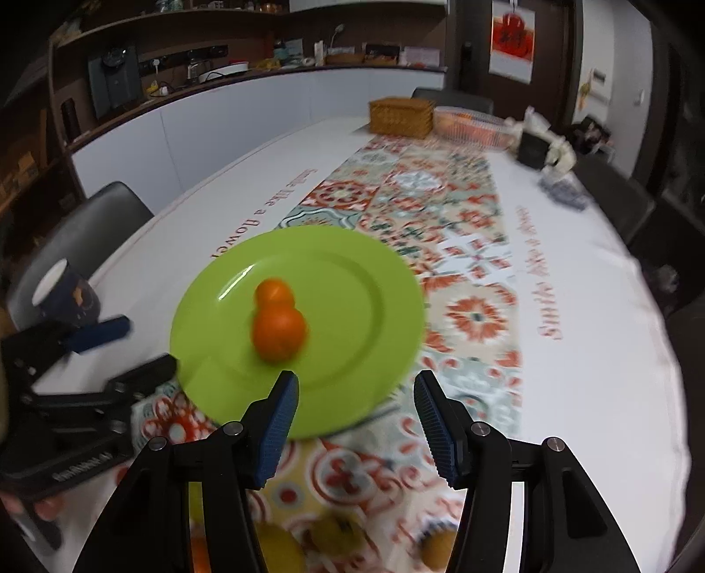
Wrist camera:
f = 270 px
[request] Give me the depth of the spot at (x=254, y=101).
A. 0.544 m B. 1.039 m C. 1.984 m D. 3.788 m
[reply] B. 1.039 m
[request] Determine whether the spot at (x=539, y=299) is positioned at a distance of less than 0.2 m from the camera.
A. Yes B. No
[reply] B. No
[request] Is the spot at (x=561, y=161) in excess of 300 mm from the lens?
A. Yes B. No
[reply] A. Yes
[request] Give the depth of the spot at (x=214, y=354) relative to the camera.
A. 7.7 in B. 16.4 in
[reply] A. 7.7 in
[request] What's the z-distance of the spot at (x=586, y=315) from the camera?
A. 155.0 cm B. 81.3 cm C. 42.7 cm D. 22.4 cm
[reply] D. 22.4 cm
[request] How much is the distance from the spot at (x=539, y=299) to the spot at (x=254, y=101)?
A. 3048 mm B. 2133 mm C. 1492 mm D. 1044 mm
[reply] C. 1492 mm
